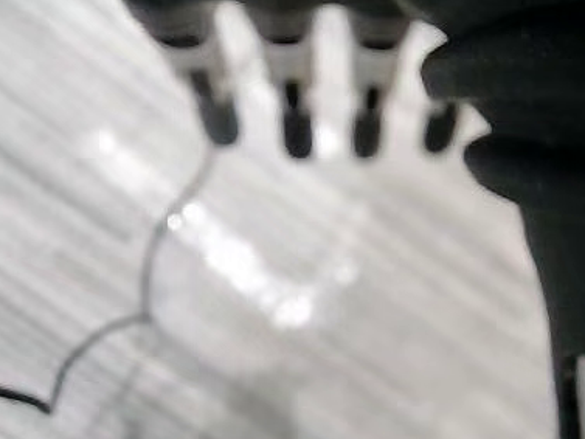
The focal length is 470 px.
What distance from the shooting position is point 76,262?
539 mm

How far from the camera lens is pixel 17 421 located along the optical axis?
1.487 ft

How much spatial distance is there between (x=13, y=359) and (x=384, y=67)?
49.5 centimetres

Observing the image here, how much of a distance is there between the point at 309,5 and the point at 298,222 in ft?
1.822

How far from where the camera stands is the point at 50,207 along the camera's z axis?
56.1cm

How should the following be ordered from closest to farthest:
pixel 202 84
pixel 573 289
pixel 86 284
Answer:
pixel 573 289 → pixel 202 84 → pixel 86 284

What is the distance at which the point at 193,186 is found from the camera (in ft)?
2.065

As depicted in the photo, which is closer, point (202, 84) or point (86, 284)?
point (202, 84)

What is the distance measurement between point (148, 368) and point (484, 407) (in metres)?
0.428

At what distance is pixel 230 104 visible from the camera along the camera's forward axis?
0.530 feet

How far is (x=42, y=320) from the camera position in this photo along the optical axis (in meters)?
0.501

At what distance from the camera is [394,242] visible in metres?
0.689

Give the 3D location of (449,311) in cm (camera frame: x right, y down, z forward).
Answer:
(22.6, 13.2, 65.6)

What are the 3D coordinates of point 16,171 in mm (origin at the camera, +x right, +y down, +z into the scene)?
(-323, -55, 569)

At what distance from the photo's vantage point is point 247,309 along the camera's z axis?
1.870ft

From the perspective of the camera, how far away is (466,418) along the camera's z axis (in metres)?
0.580

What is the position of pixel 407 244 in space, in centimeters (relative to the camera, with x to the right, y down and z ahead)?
(17.4, 3.7, 69.5)

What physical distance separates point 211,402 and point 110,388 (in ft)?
0.346

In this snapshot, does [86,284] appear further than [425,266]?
No

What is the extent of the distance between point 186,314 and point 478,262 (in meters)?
0.454

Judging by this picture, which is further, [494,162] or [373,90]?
[373,90]

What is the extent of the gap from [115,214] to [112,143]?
104mm

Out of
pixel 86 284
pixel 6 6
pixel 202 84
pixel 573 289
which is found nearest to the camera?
pixel 573 289
